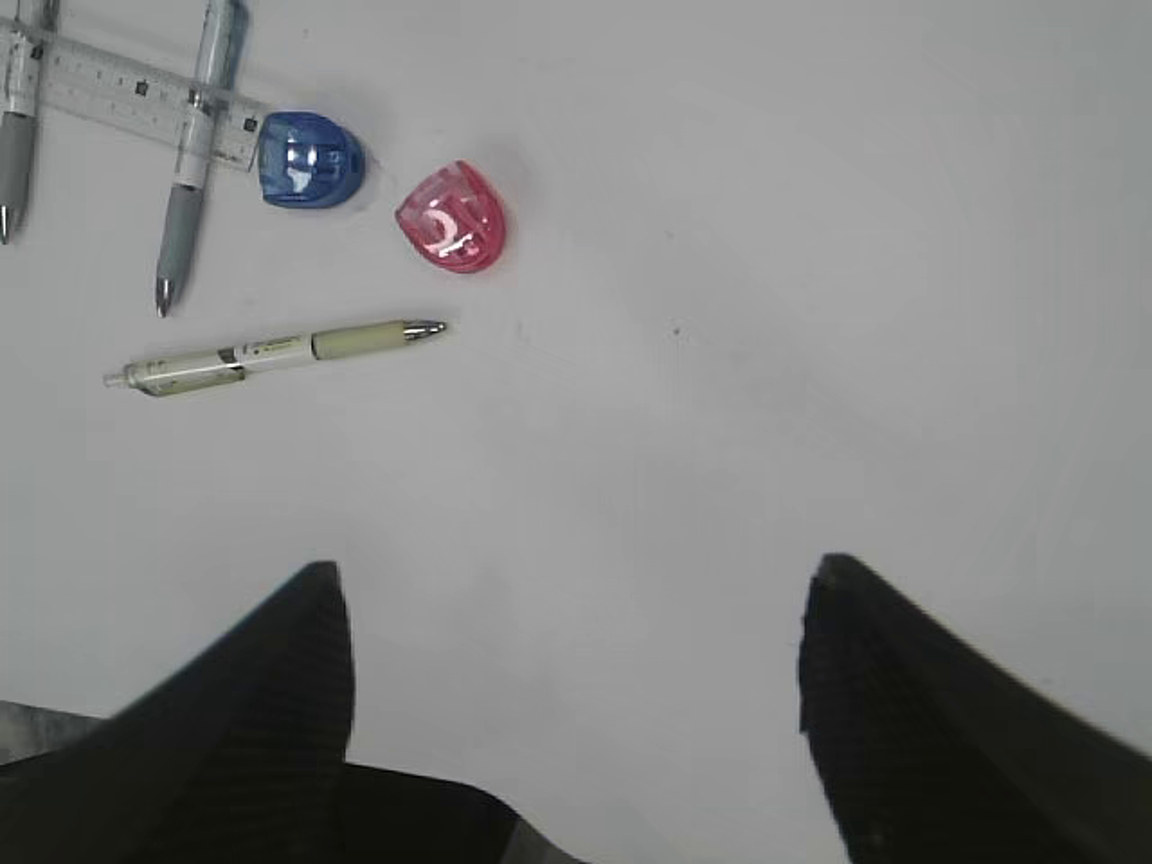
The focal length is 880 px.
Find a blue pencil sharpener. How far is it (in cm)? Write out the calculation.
Location: (310, 157)
Edge pixels: (260, 160), (364, 160)
Size in the image = 364 − 260 = 104 px
Real size ≈ 4.1 cm
Depth = focal length × real size ÷ size in the image = 880 × 4.1 ÷ 104 = 34.7 cm
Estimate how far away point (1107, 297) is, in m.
0.333
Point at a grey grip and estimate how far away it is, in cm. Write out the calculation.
Location: (182, 224)
Edge pixels: (172, 278), (188, 187)
Size in the image = √((188 − 172)² + (278 − 187)²) = 92 px
Real size ≈ 3.8 cm
Depth = focal length × real size ÷ size in the image = 880 × 3.8 ÷ 92 = 36.3 cm
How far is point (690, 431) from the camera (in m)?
0.356
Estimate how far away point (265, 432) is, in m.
0.379
